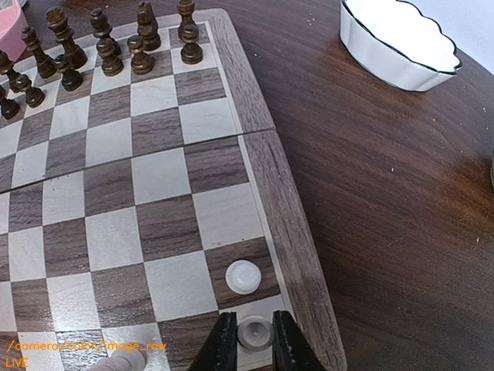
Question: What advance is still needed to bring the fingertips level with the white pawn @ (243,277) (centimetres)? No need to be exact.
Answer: ~2 cm

